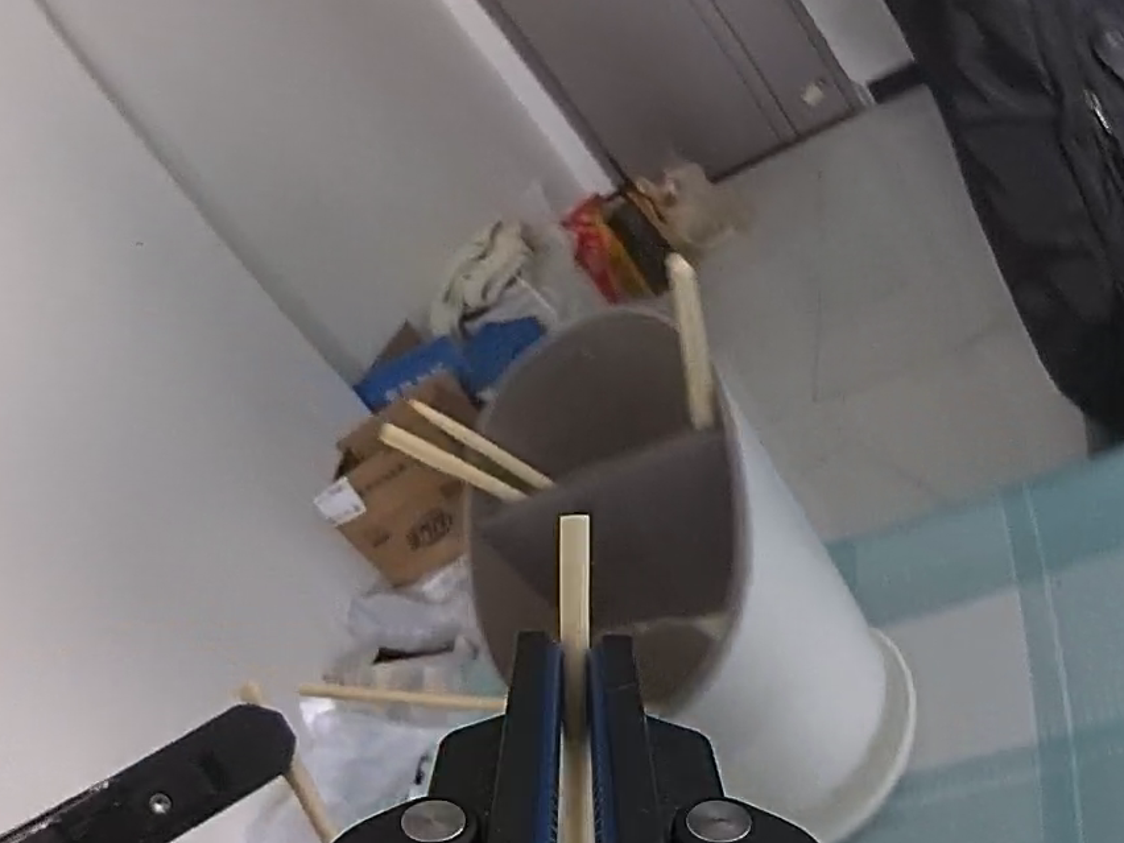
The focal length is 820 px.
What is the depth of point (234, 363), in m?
1.272
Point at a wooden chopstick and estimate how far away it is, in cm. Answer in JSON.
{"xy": [395, 438], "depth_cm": 28.5}
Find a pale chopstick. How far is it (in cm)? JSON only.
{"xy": [461, 432], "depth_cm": 28.9}
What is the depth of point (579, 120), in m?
2.532
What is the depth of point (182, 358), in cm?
119.4
